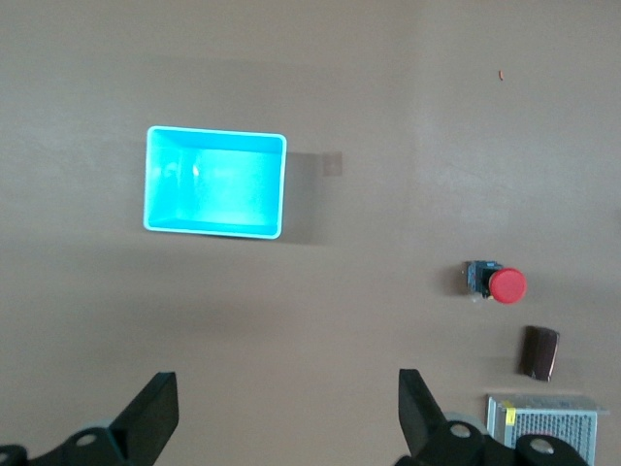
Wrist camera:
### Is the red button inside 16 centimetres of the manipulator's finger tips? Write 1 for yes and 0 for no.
0

